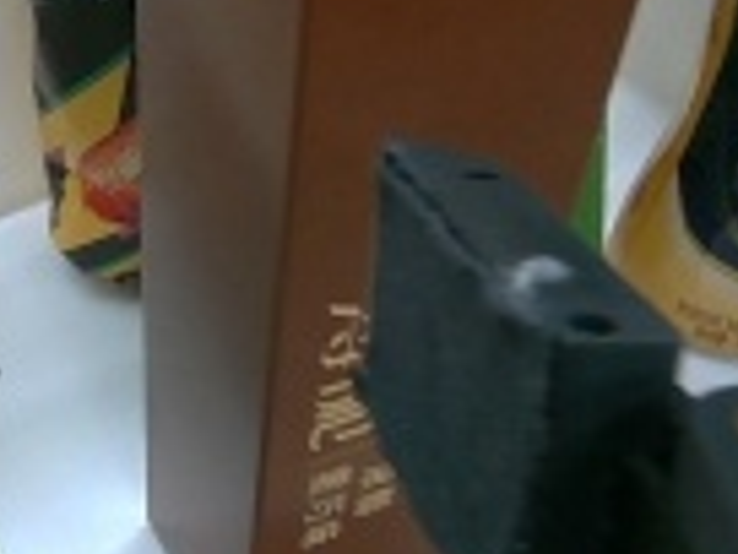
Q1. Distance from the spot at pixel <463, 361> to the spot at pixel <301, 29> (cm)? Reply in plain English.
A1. The distance of the spot at pixel <301, 29> from the spot at pixel <463, 361> is about 7 centimetres.

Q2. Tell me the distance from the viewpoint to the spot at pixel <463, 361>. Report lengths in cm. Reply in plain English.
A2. Measured from the camera, the spot at pixel <463, 361> is 9 centimetres away.

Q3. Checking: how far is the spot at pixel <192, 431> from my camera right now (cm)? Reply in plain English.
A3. In camera coordinates, the spot at pixel <192, 431> has a depth of 23 centimetres.

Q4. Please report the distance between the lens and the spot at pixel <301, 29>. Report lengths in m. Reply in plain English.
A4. Looking through the camera, the spot at pixel <301, 29> is about 0.15 metres away.

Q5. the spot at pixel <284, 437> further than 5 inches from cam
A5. yes

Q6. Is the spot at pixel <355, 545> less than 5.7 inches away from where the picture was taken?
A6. no

